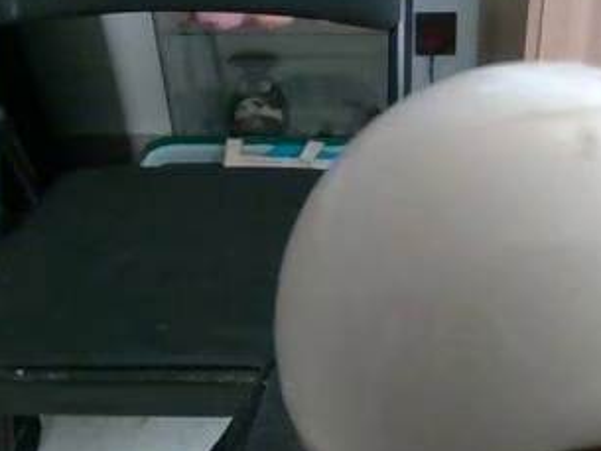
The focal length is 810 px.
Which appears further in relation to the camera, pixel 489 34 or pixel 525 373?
pixel 489 34

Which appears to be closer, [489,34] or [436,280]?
[436,280]

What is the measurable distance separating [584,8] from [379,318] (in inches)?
36.87

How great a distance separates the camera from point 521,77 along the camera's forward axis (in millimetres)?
68

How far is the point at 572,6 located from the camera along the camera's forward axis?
0.91 metres

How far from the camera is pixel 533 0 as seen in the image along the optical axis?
90.7 centimetres

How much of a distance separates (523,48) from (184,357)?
0.57m

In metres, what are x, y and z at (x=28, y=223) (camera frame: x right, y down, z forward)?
(-0.261, 0.000, 0.820)

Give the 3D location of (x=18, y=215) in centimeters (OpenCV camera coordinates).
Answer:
(-29.5, -0.9, 89.4)

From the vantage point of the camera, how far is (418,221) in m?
0.06

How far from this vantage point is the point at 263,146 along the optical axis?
1237 mm

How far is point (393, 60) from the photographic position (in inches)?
30.05

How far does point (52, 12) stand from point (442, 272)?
80.4 cm

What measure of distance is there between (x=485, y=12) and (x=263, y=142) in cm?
43.7

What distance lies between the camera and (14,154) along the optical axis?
2.828 feet

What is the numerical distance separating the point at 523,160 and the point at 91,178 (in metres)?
0.87

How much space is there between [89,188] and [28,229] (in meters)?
0.09

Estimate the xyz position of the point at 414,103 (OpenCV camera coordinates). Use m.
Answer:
(0.010, -0.011, 0.070)

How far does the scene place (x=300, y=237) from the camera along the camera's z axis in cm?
7.0

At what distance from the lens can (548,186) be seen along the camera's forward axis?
0.191ft
